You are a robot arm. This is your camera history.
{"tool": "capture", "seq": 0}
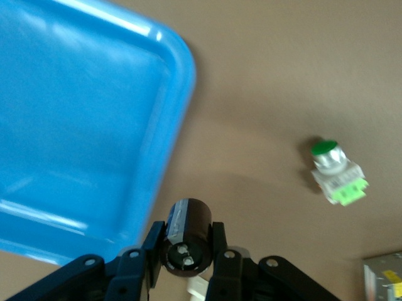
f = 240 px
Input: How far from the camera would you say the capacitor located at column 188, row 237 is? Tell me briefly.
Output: It's 5.2 inches away.
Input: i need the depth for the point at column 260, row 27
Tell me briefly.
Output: 8.4 inches or so.
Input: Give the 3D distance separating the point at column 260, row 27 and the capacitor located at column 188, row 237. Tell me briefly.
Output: Around 7.3 inches.
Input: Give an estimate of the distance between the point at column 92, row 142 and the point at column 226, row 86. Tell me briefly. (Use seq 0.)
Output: They're about 5.6 inches apart.
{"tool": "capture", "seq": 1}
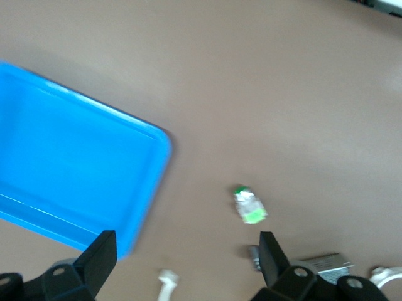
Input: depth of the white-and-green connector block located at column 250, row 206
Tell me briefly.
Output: 16.6 inches, roughly.
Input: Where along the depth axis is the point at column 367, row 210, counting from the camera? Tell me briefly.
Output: That's 17.6 inches.
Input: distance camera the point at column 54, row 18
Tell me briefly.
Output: Approximately 16.0 inches.
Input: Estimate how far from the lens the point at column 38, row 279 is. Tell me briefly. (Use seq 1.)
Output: 4.2 inches.
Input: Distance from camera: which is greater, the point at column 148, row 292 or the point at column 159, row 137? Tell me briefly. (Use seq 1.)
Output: Farther: the point at column 148, row 292
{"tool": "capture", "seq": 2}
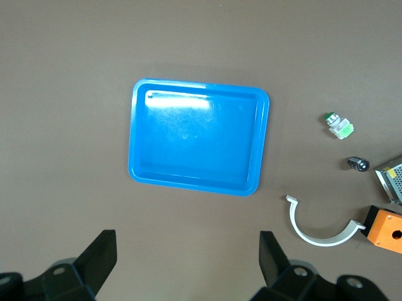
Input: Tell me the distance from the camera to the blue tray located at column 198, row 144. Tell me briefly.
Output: Approximately 24.6 inches.
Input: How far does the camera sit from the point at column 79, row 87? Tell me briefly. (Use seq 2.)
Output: Approximately 25.3 inches.
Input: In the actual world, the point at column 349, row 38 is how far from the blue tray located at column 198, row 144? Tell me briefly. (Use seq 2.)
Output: 16.8 inches
